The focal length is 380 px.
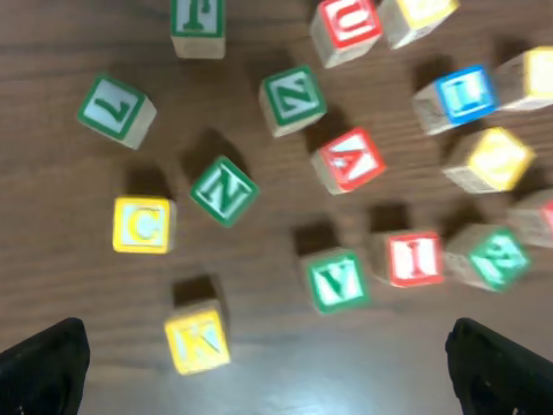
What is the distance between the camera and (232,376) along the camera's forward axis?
23.9 centimetres

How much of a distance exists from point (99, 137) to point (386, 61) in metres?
0.20

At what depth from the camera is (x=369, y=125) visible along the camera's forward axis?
0.25 metres

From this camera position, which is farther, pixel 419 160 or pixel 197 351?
pixel 419 160

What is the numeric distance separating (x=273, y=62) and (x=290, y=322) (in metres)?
0.17

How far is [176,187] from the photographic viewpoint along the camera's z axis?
0.778 feet

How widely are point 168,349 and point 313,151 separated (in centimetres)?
15.8

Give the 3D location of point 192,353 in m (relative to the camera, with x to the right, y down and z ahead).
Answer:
(-0.047, 0.081, 0.207)

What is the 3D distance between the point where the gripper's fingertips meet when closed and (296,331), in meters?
0.16

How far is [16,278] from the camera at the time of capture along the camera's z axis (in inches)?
8.85

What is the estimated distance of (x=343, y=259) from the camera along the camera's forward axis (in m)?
0.22

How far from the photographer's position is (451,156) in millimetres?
256

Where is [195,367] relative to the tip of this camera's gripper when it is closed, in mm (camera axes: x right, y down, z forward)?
(-41, 56, 112)

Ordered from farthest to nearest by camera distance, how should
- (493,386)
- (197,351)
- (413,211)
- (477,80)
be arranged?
(413,211) → (477,80) → (197,351) → (493,386)

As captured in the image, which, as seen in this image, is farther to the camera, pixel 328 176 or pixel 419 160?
pixel 419 160

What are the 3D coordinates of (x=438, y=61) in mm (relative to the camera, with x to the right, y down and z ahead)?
(111, -100, 259)

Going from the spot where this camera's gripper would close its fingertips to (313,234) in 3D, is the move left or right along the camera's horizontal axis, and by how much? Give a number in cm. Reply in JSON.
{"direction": "right", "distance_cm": 2.8}

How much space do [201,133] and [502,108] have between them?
207 mm

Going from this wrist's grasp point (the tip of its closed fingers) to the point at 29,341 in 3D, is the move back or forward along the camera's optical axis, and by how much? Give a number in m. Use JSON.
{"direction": "back", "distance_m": 0.020}

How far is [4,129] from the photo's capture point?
22.5 cm

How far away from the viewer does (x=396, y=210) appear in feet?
0.83

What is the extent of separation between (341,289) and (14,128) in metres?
0.22

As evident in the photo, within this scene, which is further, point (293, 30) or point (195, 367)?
point (293, 30)

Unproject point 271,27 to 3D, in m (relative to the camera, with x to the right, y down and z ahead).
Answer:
(-0.004, -0.119, 0.246)

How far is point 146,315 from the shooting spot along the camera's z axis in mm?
234

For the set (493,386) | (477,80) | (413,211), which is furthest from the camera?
(413,211)

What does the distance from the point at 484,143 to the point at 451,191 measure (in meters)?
0.04
